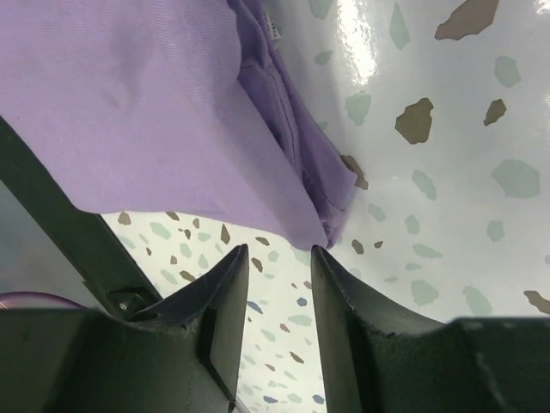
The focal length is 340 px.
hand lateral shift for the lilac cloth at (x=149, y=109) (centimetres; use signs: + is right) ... -6.6
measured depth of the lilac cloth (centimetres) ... 17.3
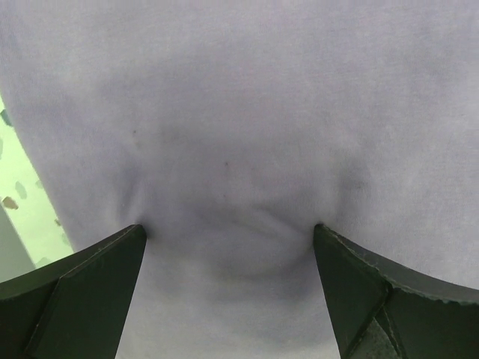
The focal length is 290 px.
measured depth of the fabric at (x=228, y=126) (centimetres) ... 12.7
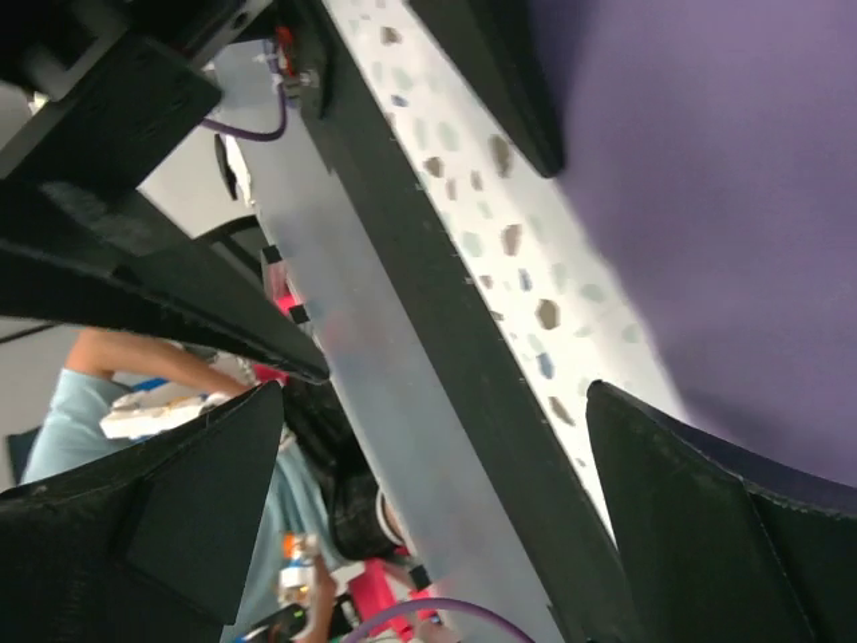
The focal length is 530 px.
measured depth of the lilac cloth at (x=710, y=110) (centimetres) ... 14.5
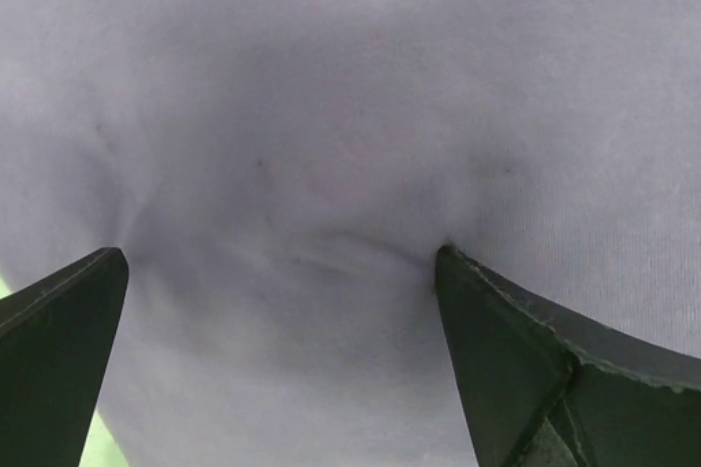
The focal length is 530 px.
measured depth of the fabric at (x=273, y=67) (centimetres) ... 14.3
